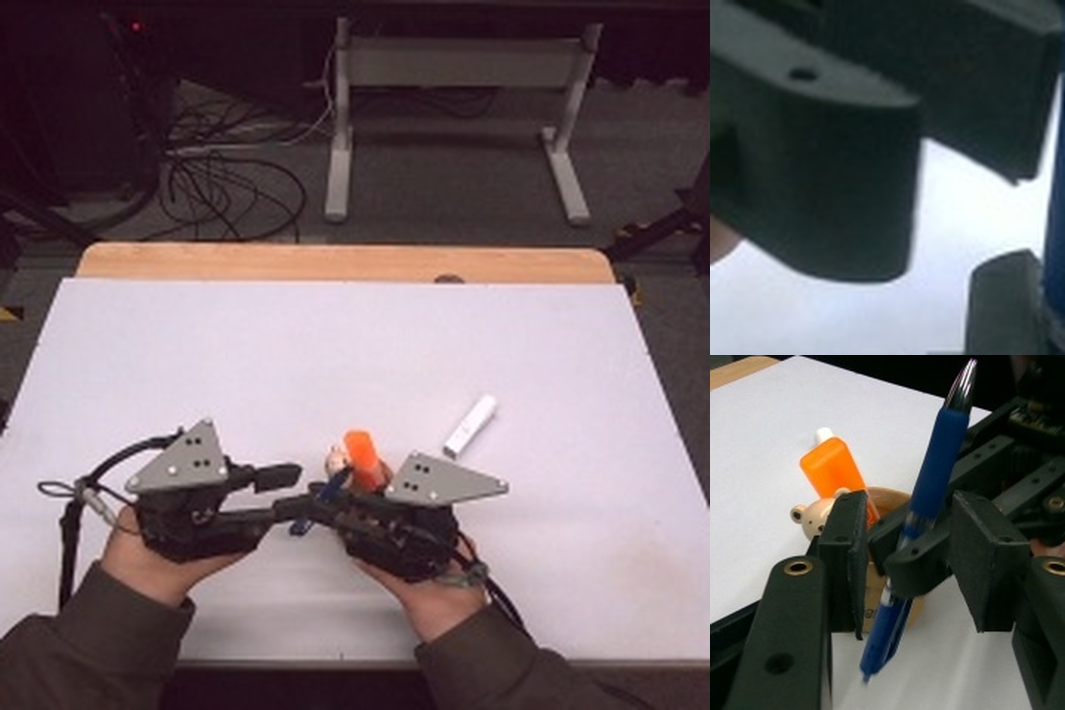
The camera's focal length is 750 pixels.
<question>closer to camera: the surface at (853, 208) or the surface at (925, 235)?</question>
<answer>surface at (853, 208)</answer>
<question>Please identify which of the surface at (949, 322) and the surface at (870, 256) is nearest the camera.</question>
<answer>surface at (870, 256)</answer>
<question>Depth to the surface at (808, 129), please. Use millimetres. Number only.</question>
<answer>81</answer>
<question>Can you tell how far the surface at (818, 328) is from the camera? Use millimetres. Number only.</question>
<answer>314</answer>
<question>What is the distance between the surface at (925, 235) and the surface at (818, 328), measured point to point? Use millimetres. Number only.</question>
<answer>75</answer>
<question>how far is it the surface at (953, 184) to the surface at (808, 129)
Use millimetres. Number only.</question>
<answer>322</answer>
